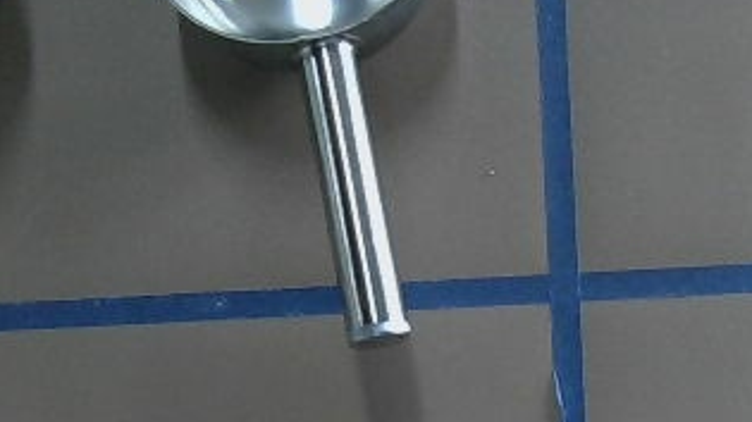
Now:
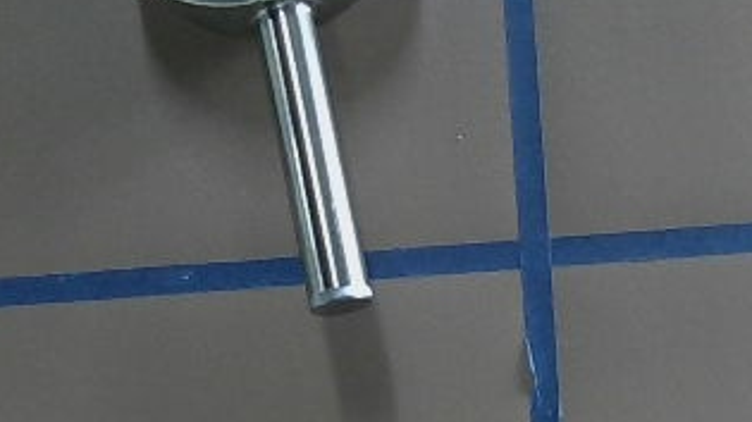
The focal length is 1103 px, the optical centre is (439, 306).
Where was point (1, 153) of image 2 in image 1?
[39, 178]
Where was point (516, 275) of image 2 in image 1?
[546, 309]
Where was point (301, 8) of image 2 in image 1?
[344, 46]
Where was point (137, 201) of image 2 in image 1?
[173, 228]
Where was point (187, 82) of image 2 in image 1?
[224, 111]
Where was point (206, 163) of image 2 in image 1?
[242, 192]
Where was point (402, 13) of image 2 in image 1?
[438, 48]
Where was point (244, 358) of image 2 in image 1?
[277, 385]
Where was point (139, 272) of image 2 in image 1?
[174, 298]
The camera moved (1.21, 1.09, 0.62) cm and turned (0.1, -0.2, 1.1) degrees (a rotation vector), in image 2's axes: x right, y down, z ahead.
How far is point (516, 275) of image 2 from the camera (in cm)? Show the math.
In image 1: (546, 309)
Lens distortion: small
Corrected for the turn = (546, 309) rotated by (-0.1, 0.2, -1.1) degrees = (550, 309)
Disparity in x = 550 - 516 = 34 px
Pixels from centre = 550 - 439 = 111 px
Depth = (focal length * move right - pixels from centre * move ahead) / disparity = (1103 * 1.21 - 111 * 0.62) / 34 = (1334.63 - 68.82) / 34 = 1265.81 / 34 = 37.2 cm
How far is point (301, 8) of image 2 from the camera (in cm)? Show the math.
In image 1: (344, 46)
Lens distortion: small
Corrected for the turn = (344, 46) rotated by (-0.1, 0.2, -1.1) degrees = (343, 50)
Disparity in x = 343 - 301 = 42 px
Pixels from centre = 343 - 439 = -96 px
Depth = (focal length * move right - pixels from centre * move ahead) / disparity = (1103 * 1.21 - (-96) * 0.62) / 42 = (1334.63 - (-59.52)) / 42 = 1394.15 / 42 = 33.2 cm
